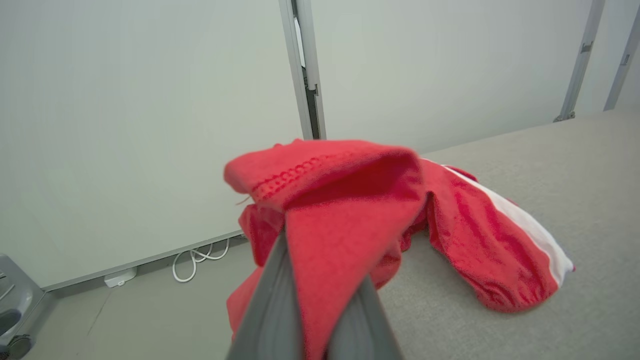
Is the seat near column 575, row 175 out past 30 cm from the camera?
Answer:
yes
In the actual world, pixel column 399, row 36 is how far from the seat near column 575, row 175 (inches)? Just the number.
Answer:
21.5
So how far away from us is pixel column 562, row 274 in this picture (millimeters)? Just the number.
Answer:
226
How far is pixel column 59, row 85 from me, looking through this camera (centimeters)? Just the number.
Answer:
53.3
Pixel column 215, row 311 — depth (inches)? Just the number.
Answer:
27.1
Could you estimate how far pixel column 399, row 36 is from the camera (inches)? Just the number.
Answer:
27.4
